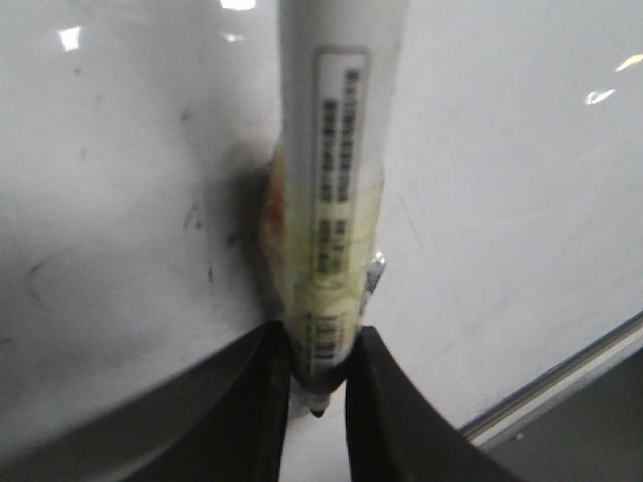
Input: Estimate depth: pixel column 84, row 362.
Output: ~9.7 cm
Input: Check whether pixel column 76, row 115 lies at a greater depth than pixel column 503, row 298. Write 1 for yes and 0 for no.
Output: 0
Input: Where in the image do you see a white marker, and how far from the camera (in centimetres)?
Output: column 337, row 192, 6.7 cm
